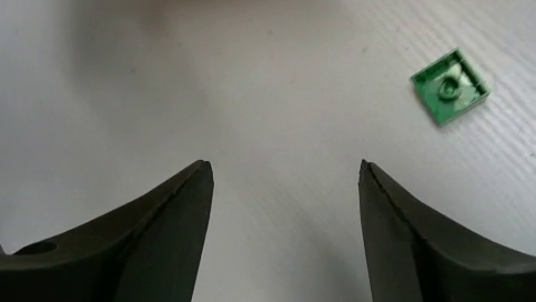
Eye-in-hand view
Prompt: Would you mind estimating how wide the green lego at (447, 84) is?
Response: 0.032m

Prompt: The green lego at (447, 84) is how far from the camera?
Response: 0.251m

